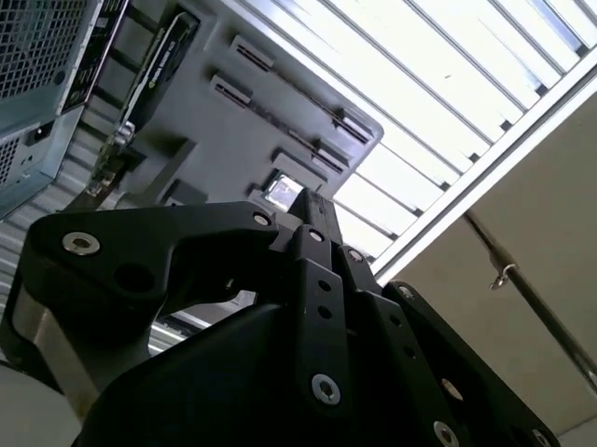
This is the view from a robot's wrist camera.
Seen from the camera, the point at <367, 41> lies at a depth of 31.5 centimeters.
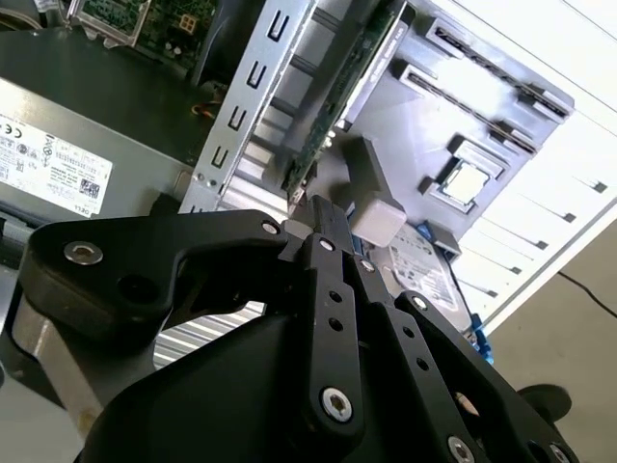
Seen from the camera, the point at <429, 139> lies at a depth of 35.1 centimeters.
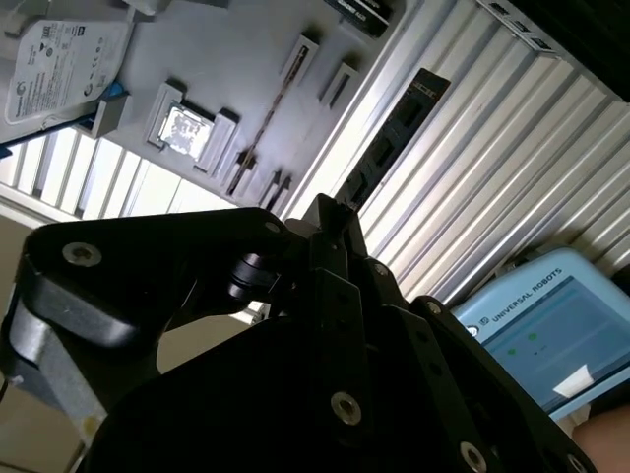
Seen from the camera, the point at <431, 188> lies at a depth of 35.9 centimeters.
